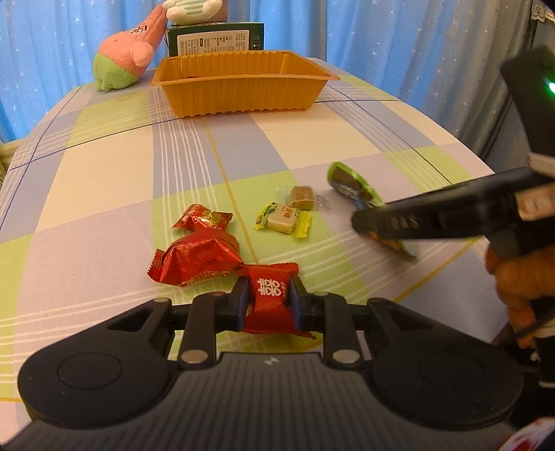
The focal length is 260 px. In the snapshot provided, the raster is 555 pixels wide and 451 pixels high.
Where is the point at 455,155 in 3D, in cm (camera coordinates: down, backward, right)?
(-11.0, -35.2, 31.8)

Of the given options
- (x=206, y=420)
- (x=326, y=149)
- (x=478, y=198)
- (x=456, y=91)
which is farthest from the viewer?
(x=456, y=91)

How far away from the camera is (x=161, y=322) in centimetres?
7.9

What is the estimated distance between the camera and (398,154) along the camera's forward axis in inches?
12.88

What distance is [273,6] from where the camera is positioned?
65.6 centimetres

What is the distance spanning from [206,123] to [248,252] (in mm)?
225

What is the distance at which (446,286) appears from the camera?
0.185 meters

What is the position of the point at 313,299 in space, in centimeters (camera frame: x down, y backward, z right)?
(3.4, -10.7, 1.8)

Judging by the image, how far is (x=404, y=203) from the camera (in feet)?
0.414

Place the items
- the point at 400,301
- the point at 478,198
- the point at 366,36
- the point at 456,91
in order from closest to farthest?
the point at 478,198 < the point at 400,301 < the point at 366,36 < the point at 456,91

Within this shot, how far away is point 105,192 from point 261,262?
0.596 feet

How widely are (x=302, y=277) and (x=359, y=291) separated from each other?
0.044 metres

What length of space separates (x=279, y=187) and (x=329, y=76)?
0.221 m

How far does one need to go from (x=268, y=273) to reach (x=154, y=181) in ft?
0.571

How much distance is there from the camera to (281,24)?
70.5 centimetres

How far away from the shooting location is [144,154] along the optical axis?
282 mm

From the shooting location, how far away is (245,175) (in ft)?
0.872

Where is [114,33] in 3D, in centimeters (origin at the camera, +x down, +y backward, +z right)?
(-61.7, -57.0, -51.6)

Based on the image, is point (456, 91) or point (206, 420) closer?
point (206, 420)

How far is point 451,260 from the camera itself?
0.204 m

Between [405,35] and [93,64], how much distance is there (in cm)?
101.2

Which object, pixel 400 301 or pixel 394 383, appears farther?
pixel 400 301

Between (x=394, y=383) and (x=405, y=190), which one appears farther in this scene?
(x=405, y=190)
